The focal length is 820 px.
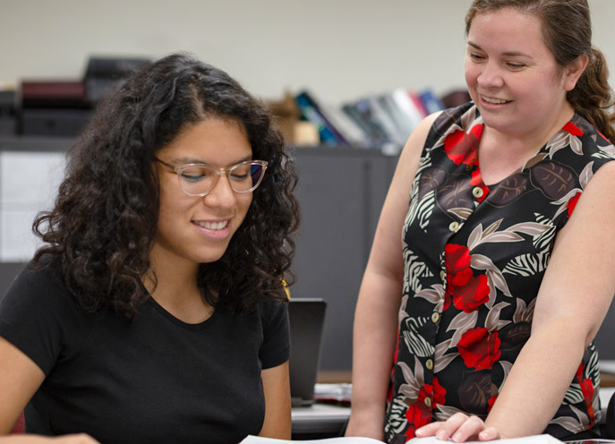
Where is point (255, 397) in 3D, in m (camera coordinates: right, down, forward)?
(-0.08, 0.27, 1.27)

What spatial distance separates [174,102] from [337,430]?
777 millimetres

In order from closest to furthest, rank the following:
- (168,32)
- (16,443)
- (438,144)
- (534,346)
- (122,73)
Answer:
(16,443), (534,346), (438,144), (122,73), (168,32)

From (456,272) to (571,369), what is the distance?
252 millimetres

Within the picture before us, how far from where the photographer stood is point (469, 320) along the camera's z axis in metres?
1.33

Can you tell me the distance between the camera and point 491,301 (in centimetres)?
133

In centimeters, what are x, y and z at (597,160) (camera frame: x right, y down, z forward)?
(48, -10, 134)

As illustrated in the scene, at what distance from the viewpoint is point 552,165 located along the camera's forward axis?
53.6 inches

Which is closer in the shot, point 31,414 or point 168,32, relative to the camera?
point 31,414

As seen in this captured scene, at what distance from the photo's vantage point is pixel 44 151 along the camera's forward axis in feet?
10.5

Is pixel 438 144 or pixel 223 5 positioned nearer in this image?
pixel 438 144

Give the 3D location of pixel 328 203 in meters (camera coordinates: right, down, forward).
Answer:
(0.09, -0.08, 3.38)

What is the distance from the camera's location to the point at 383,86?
4.22 m

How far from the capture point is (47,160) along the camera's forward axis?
10.5 ft

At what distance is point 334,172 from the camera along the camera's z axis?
3399 millimetres

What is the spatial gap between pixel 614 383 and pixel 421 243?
102 cm

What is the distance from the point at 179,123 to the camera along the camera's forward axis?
3.99ft

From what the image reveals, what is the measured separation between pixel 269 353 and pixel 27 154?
7.00ft

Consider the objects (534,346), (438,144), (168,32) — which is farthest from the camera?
(168,32)

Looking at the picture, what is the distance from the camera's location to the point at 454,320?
1.35 metres

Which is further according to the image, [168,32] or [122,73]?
[168,32]

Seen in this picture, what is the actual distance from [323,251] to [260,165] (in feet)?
6.93

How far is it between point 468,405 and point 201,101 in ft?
2.11
